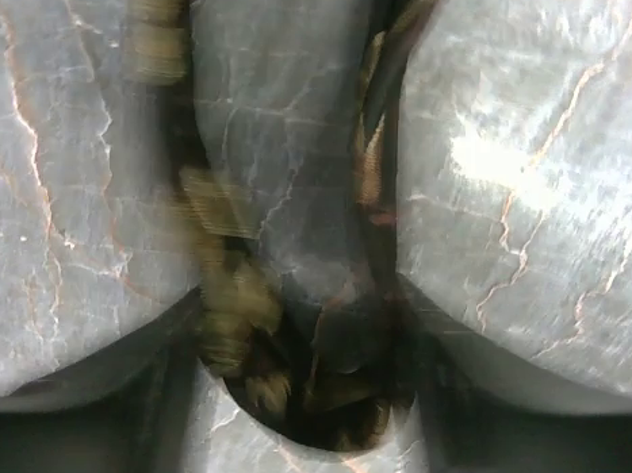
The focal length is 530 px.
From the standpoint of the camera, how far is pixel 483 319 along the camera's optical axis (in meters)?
0.157

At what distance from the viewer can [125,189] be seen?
0.146 meters

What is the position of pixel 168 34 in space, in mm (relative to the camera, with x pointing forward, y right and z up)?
(125, -35, 49)

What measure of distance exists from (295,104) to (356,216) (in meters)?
0.034

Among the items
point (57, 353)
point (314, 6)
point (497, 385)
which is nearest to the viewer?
point (497, 385)

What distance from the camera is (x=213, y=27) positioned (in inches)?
4.88

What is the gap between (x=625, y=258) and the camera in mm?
144

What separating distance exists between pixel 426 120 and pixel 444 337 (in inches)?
2.28

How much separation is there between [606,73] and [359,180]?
0.063 m

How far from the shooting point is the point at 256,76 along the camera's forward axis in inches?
5.06

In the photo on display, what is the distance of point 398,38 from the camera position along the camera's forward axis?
0.122 meters

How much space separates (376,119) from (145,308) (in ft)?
0.300

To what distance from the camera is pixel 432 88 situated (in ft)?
0.416

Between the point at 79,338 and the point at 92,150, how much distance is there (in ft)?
0.218

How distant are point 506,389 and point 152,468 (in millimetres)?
53

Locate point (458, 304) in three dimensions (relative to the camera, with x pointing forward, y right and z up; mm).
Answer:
(155, 41, -20)

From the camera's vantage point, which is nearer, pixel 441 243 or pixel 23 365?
pixel 441 243

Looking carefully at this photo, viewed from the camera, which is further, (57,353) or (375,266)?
(57,353)

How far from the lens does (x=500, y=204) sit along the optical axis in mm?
139

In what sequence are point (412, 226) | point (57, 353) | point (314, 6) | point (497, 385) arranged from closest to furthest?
point (497, 385) → point (314, 6) → point (412, 226) → point (57, 353)

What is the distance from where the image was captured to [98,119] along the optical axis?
0.137 m

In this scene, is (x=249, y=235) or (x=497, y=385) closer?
(x=497, y=385)

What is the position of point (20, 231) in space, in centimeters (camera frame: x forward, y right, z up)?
(15.5, -8.7, 0.1)
